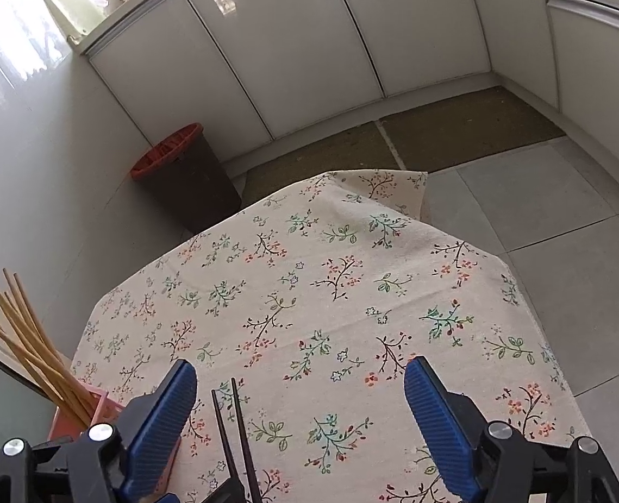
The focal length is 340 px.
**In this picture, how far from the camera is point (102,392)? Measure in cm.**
approx. 21.0 centimetres

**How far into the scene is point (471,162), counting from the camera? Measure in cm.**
approx. 76.1 centimetres

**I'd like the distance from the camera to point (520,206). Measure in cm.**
approx. 60.8 centimetres

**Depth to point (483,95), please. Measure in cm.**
approx. 95.7 centimetres

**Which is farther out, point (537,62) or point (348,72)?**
point (348,72)

